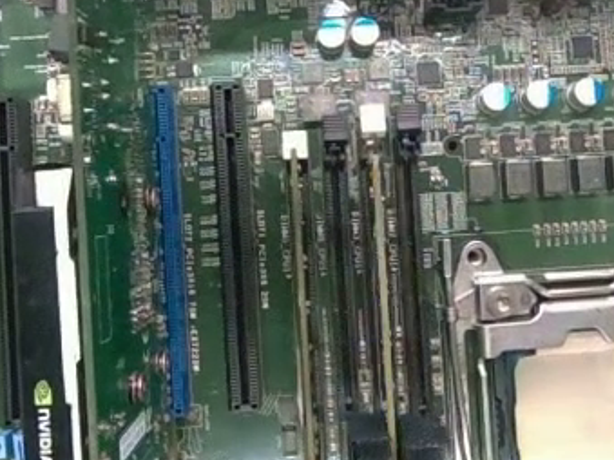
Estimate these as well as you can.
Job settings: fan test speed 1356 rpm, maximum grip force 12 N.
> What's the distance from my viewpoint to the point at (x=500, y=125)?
Roughly 20.4 centimetres
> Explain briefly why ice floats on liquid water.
Ice floats because it is less dense than liquid water.
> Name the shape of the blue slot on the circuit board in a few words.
A long, narrow rectangle
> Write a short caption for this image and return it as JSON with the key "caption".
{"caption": "Slots and components on a green computer motherboard"}
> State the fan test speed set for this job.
1356 rpm
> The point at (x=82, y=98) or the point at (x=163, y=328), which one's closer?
The point at (x=82, y=98)
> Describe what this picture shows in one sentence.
It is a close view of a green computer motherboard with expansion slots, memory slots and part of a metal-framed processor socket.
